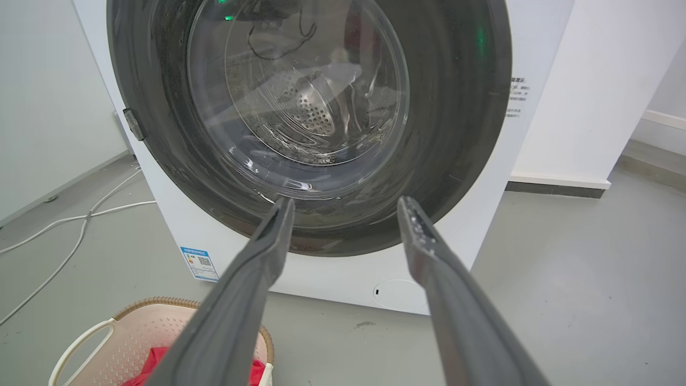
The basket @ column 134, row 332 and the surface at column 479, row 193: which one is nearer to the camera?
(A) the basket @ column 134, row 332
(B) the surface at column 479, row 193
(B)
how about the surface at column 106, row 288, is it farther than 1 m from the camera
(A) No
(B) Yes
(A)
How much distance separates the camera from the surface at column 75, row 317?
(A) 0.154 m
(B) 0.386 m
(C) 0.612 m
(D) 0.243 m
(C)
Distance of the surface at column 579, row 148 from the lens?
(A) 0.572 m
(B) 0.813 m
(B)
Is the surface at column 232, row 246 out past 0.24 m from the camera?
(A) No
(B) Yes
(B)
